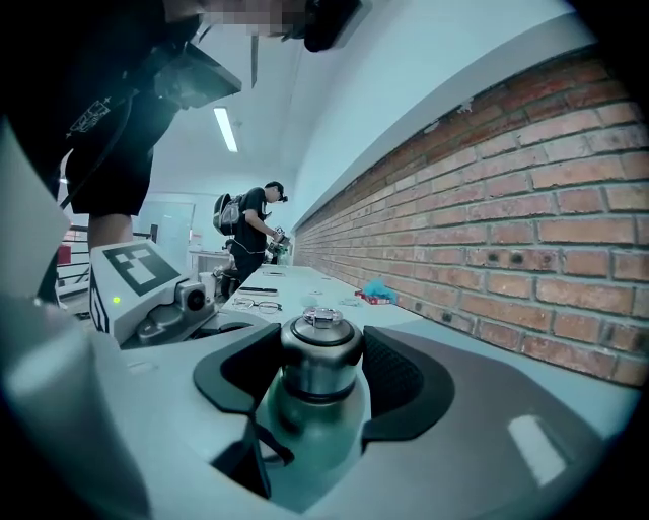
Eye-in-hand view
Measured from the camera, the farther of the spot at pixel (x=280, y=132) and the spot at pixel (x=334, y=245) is the spot at pixel (x=280, y=132).
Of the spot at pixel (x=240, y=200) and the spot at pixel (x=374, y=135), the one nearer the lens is the spot at pixel (x=374, y=135).
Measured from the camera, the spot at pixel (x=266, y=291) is 0.567 m away.
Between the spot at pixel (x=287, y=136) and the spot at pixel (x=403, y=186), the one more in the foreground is the spot at pixel (x=403, y=186).
